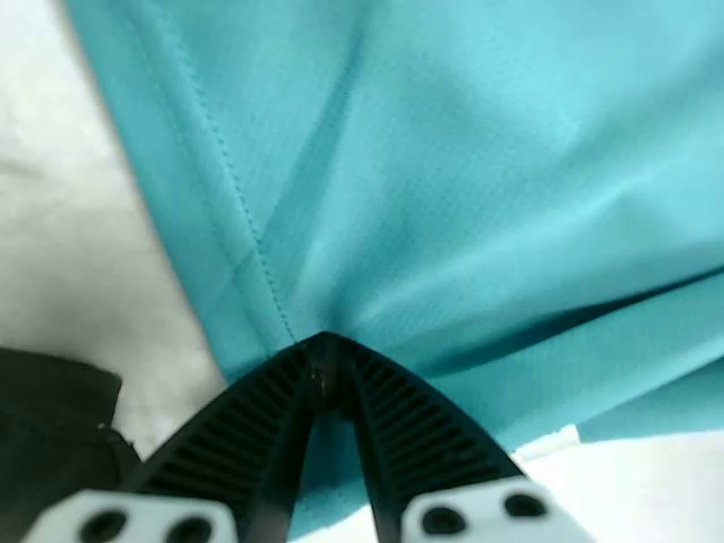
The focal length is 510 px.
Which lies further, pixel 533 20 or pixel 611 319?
pixel 611 319

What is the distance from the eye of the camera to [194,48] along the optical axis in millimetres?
91

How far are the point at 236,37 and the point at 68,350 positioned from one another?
0.08 meters

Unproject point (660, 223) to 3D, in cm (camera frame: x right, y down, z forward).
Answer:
(7.1, -1.1, 12.1)

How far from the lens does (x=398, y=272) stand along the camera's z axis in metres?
0.11

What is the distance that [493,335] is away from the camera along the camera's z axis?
5.10 inches

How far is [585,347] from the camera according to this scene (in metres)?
0.13

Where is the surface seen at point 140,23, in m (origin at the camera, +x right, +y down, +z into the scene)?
(-0.037, -0.041, 0.086)

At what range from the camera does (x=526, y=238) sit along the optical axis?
11.8 cm

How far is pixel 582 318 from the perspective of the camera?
0.13 meters

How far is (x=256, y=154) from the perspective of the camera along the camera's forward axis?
101 mm

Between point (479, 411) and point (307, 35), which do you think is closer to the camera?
point (307, 35)

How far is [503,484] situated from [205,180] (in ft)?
0.25

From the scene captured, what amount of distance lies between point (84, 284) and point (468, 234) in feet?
0.27

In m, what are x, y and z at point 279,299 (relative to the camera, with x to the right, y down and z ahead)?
(-0.018, 0.006, 0.112)

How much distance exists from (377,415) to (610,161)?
0.241 feet

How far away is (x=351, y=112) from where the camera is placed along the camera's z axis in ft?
0.33

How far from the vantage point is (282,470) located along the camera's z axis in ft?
0.29

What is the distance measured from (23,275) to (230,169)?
5.0 centimetres

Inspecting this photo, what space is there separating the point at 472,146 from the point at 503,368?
5.6cm

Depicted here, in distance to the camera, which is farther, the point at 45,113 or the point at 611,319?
the point at 611,319
